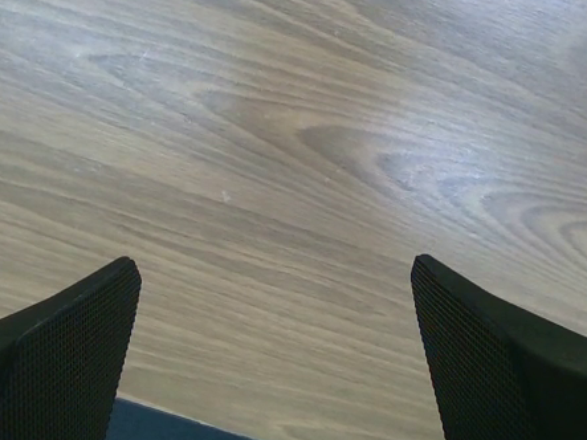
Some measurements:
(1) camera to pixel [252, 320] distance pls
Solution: 270 millimetres
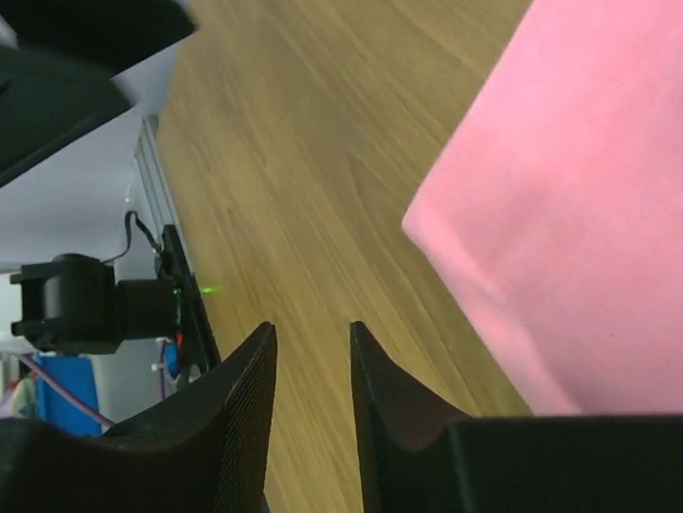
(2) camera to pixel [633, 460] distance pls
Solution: 32 millimetres
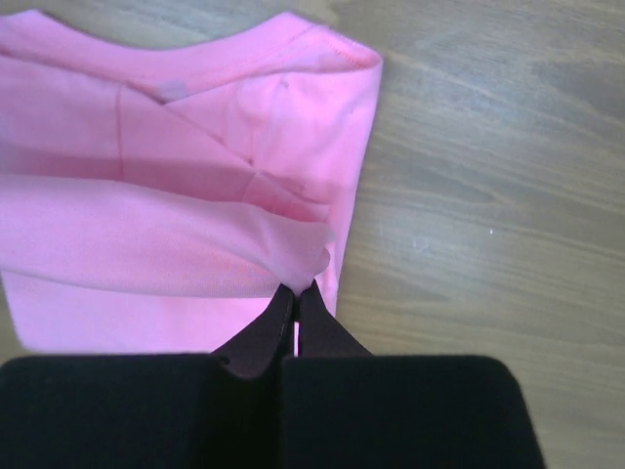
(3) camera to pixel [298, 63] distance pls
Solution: 198 millimetres
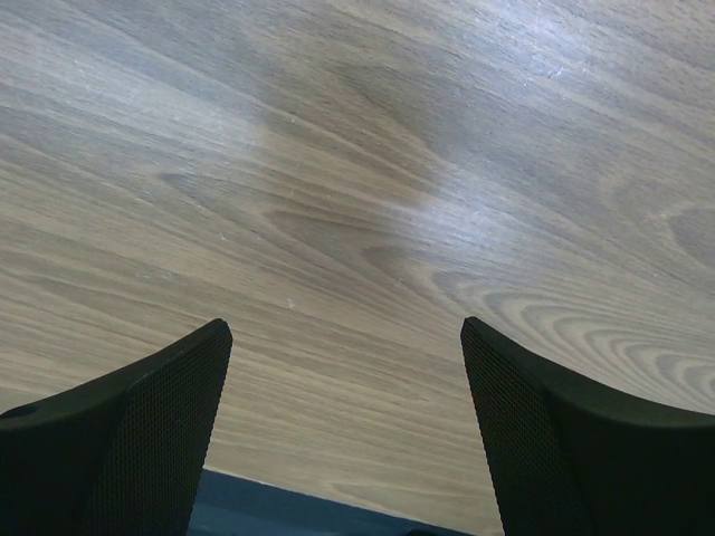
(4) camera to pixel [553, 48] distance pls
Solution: 159 millimetres
